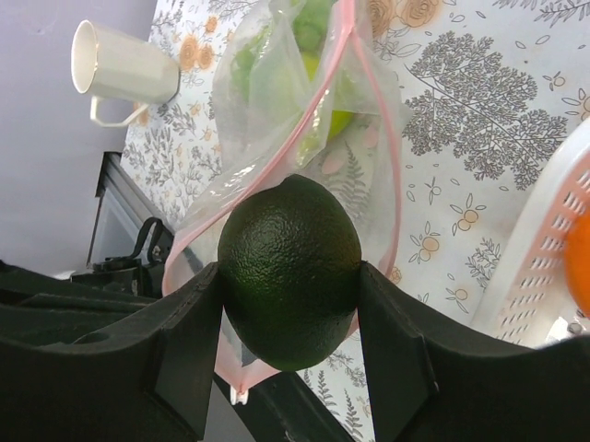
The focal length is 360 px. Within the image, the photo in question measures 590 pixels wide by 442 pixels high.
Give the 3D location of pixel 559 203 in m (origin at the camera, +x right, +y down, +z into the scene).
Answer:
(0.120, -0.010, 0.163)

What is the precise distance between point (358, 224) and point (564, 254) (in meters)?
0.161

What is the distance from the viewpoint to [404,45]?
28.7cm

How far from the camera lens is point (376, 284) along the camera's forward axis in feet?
0.377

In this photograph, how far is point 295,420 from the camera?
15.12 inches

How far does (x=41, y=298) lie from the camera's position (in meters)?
0.134

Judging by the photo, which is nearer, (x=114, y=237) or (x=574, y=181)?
(x=574, y=181)

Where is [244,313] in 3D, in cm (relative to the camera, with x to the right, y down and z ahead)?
(-1.8, 3.1, 12.8)

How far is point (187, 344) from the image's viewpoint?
0.091 meters

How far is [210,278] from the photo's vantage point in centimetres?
12.1

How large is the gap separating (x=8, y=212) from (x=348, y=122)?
60.3 centimetres

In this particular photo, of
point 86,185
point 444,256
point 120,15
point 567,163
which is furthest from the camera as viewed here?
point 86,185

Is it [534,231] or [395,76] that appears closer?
[534,231]

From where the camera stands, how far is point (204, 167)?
1.542 feet

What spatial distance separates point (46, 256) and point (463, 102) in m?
0.757

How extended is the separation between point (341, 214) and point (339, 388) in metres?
0.265

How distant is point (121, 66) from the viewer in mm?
426

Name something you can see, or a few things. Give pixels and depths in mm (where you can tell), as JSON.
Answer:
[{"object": "dark green avocado", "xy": [289, 270], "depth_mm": 122}, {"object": "clear zip-top bag", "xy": [277, 110]}]
